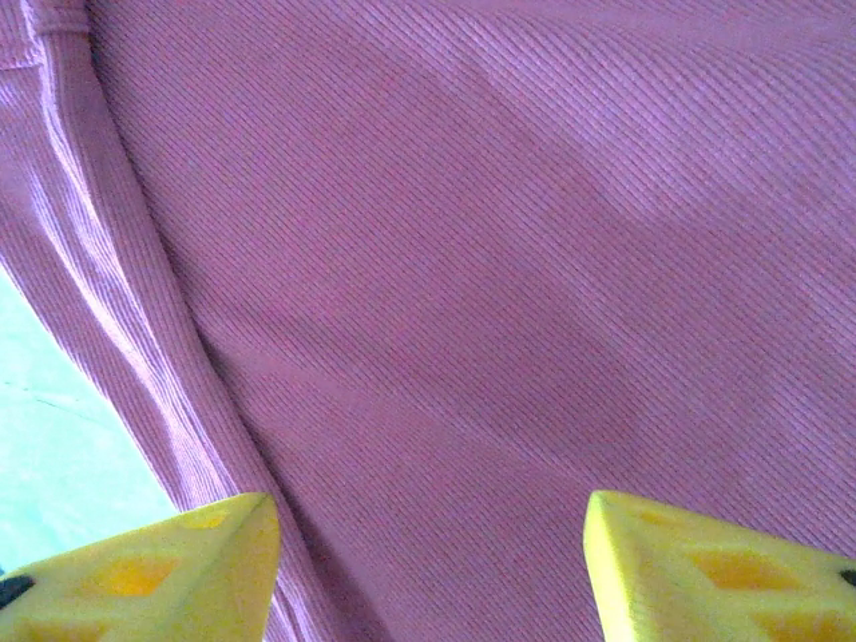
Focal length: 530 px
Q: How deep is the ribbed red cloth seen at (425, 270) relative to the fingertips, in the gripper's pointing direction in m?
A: 0.057
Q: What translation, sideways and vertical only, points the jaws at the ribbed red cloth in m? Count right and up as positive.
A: [-0.001, 0.026]
